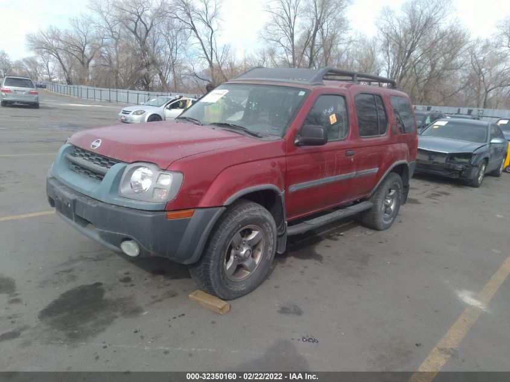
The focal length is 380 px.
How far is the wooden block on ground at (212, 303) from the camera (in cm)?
325.6
